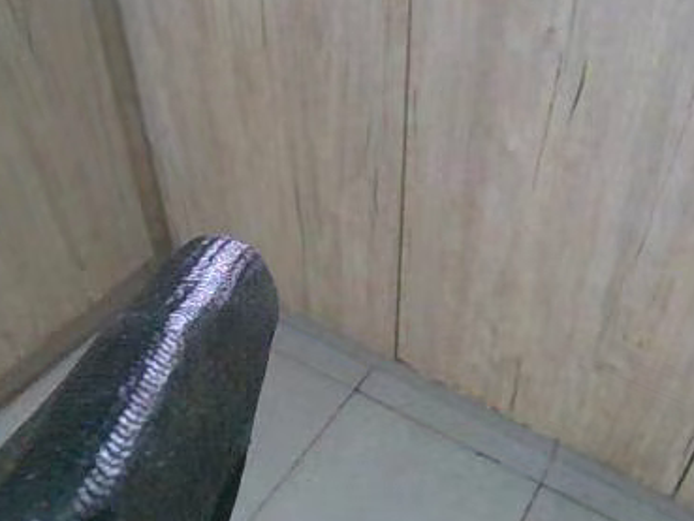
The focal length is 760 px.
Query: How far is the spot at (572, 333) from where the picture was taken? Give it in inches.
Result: 34.4 inches
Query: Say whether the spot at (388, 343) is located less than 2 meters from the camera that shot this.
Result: yes
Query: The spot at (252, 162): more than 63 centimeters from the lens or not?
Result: yes
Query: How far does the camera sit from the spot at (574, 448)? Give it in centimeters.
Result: 101.6 centimeters
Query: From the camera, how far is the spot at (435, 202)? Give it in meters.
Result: 0.871 meters
